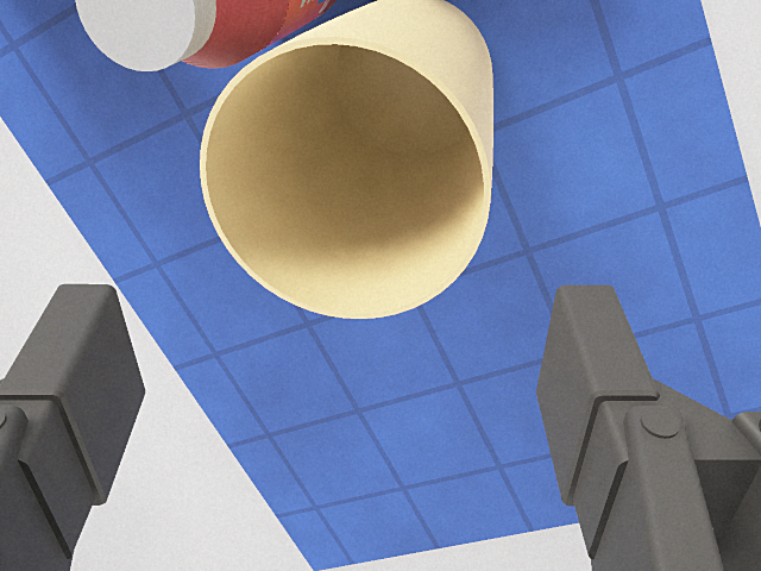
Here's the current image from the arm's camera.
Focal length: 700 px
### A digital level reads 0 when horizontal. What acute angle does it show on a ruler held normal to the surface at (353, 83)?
Around 90 deg.

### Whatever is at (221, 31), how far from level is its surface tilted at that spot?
Around 70 deg.

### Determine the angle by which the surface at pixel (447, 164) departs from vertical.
Around 3 deg.

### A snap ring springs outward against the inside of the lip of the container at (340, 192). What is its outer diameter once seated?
Around 7 centimetres.

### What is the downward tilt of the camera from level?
Around 59 deg.

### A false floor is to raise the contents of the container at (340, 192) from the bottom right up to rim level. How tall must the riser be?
Around 12 centimetres.

